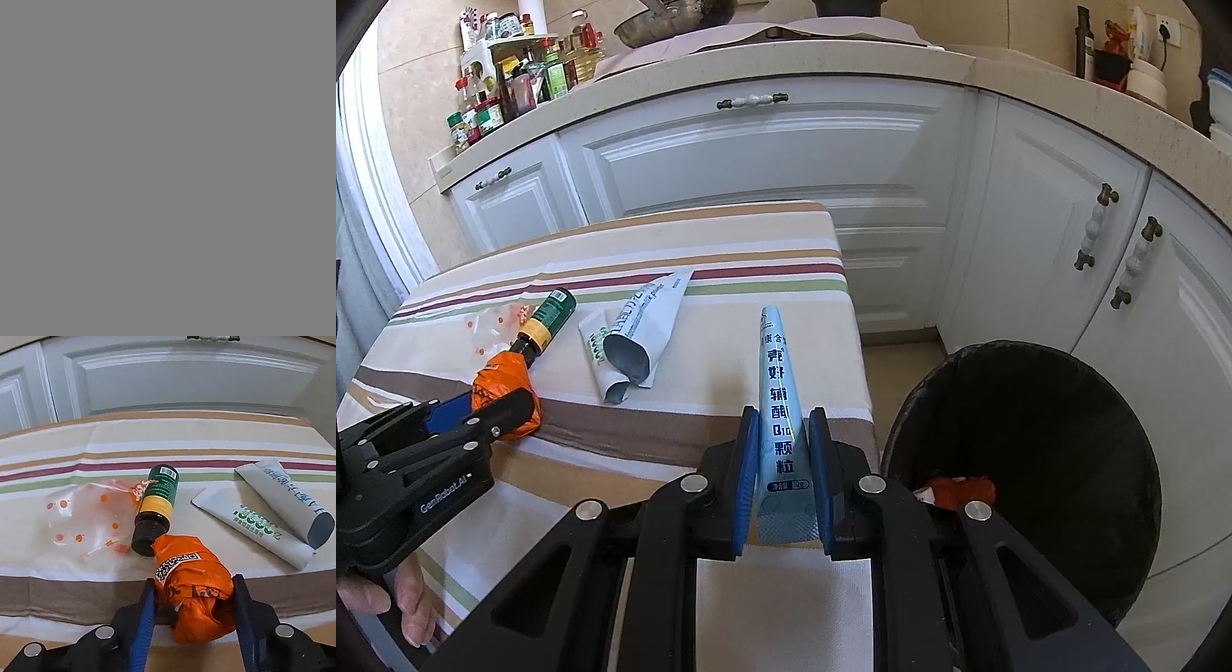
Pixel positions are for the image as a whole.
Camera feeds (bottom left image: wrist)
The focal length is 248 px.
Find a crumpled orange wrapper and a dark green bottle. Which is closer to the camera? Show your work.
Crumpled orange wrapper: pixel (194, 579), depth ≈ 10.2 cm
Dark green bottle: pixel (156, 505), depth ≈ 15.5 cm
Compare the depths: 10.2 < 15.5
Answer: crumpled orange wrapper
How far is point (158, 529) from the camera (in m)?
0.15
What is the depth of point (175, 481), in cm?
17.9
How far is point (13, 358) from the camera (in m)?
0.36
